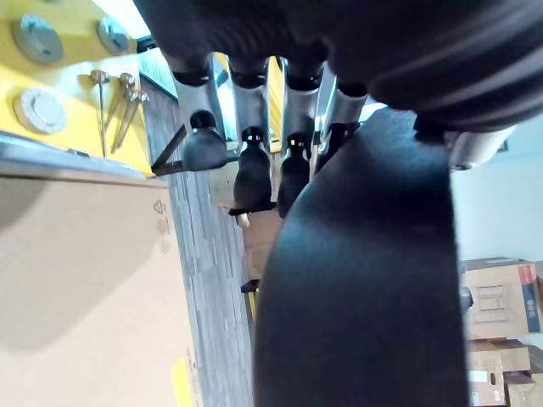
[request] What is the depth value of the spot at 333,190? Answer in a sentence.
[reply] The depth is 6.7 centimetres.
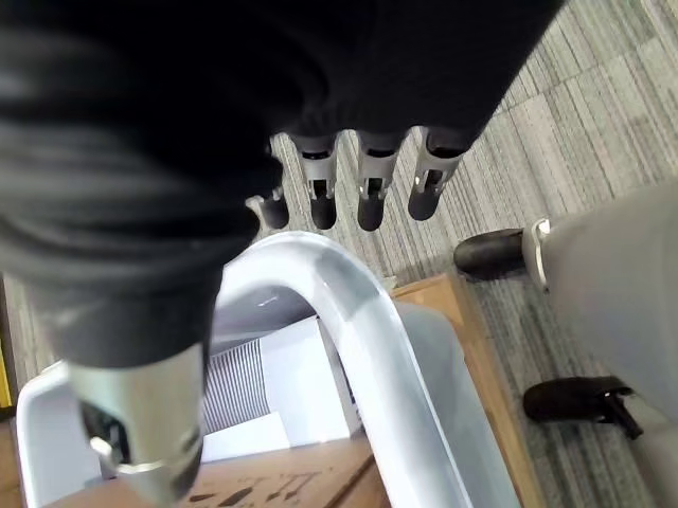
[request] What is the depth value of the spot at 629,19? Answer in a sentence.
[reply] The depth is 53.5 centimetres.
